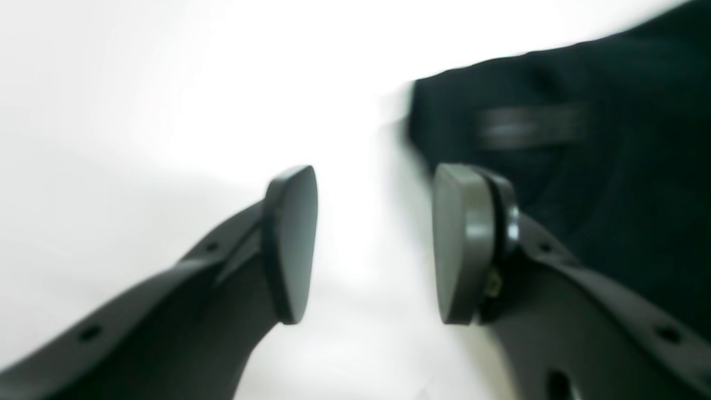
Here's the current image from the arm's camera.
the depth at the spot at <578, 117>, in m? 0.224 m
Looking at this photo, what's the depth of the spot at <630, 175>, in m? 0.219 m
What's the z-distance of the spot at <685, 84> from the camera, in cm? 21.7 cm
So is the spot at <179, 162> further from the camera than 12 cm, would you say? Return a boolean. true
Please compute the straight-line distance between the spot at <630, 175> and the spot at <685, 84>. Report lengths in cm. 6.7 cm
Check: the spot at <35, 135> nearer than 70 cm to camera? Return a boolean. true
